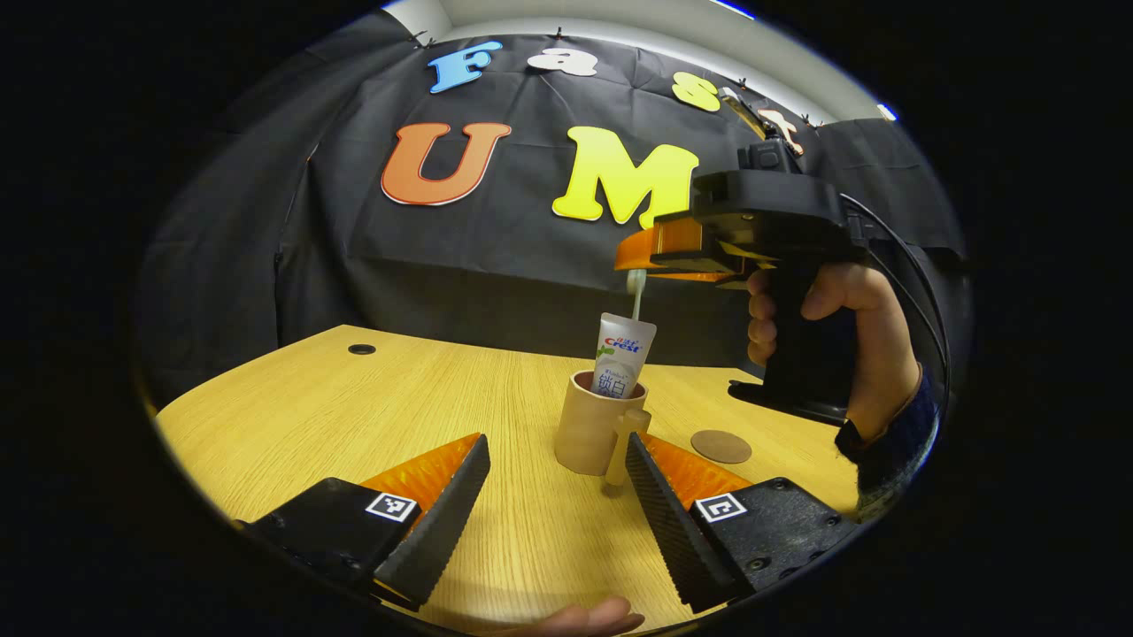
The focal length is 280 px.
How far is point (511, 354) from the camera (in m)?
0.565
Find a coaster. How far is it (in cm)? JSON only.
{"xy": [720, 446], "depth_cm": 29.0}
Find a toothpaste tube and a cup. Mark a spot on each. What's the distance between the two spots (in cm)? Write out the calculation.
Toothpaste tube: at (622, 356), depth ≈ 20.7 cm
Cup: at (591, 433), depth ≈ 22.1 cm
Offset in the image plane ≈ 8.0 cm
Depth offset = 22.1 − 20.7 = 1.4 cm
Distance = √(offset in the image plane² + depth offset²) = √(8.0² + 1.4²) = 8.1 cm
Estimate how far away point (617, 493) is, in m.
0.207
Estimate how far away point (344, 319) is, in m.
0.523
